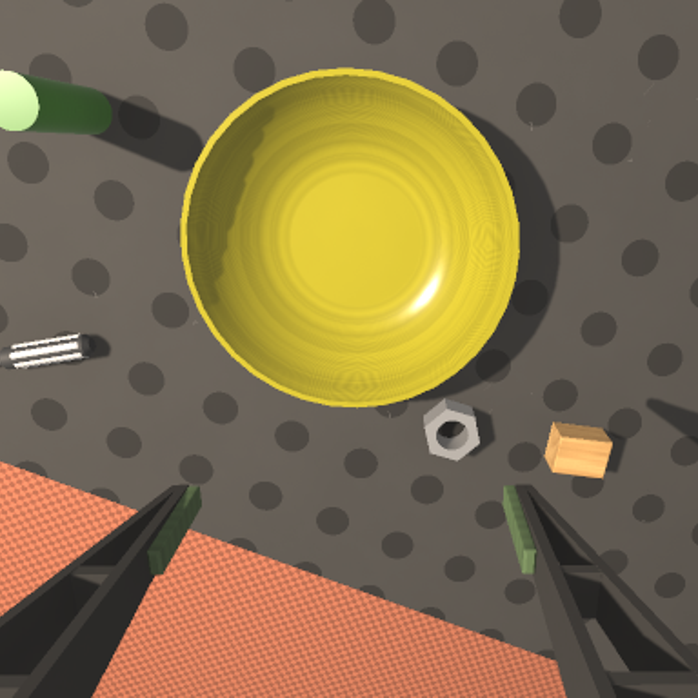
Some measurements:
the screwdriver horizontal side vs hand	left
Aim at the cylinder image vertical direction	up
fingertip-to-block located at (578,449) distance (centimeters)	28.2
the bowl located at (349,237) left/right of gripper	left
